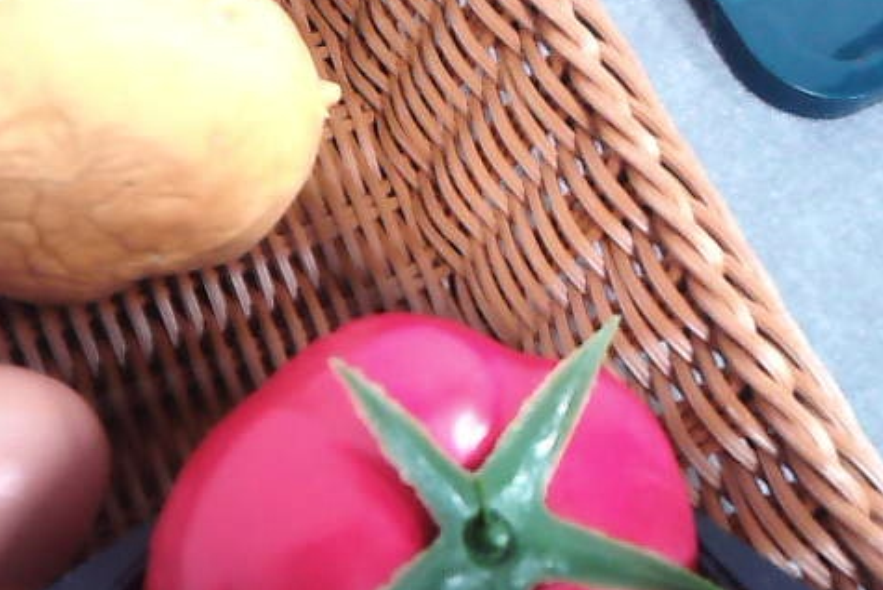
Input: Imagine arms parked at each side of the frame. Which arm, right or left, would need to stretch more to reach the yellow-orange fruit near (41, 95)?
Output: right
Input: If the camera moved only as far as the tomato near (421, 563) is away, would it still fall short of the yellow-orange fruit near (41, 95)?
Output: yes
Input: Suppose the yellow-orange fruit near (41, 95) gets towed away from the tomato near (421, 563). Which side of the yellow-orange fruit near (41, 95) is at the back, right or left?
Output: right
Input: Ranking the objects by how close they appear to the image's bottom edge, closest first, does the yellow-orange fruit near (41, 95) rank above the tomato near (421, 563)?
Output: no
